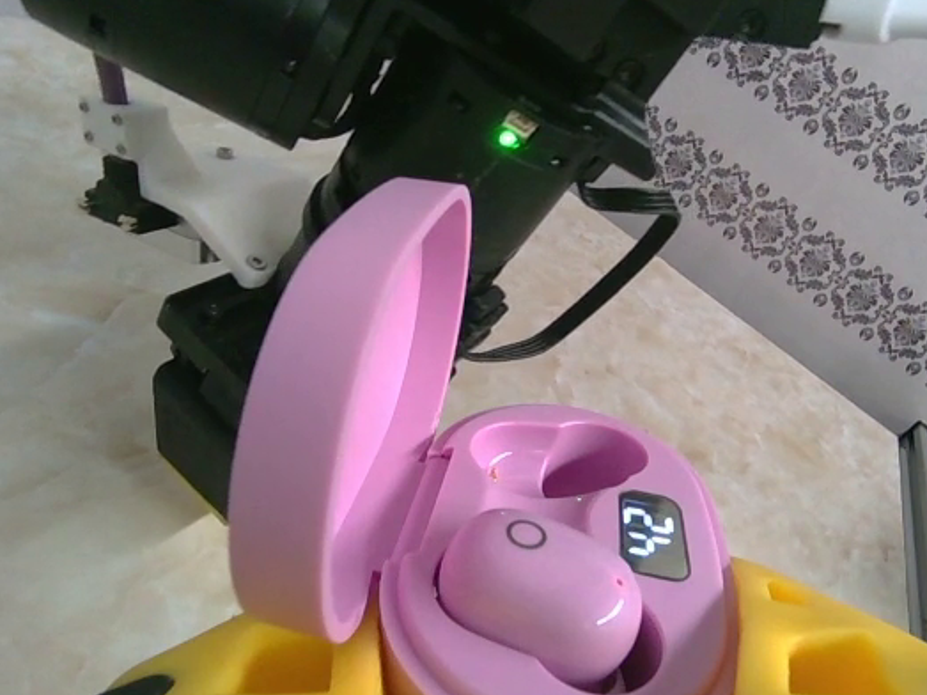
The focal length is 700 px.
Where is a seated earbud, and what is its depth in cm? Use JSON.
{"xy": [537, 603], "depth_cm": 6.7}
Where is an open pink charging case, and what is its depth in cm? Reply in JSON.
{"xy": [529, 674], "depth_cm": 6.5}
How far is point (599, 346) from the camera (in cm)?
51.8
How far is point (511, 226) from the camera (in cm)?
18.2
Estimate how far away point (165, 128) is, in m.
0.219
